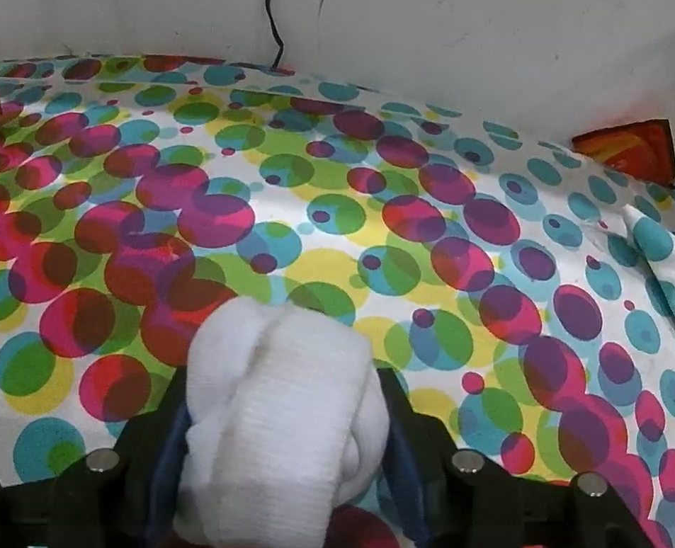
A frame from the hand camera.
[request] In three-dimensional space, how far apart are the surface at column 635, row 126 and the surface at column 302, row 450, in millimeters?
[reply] approx 292 millimeters
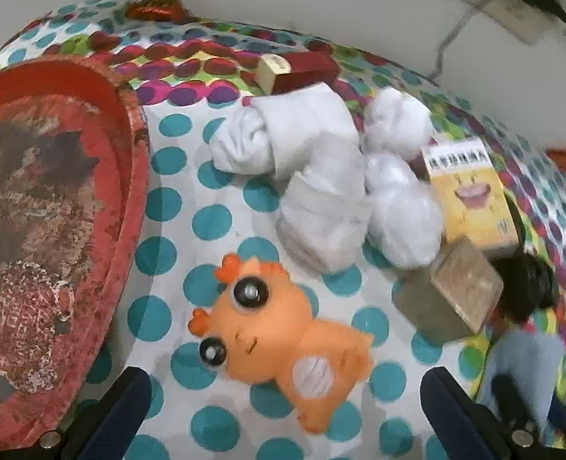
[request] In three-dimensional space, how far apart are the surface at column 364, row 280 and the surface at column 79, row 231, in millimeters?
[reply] approx 180 millimeters
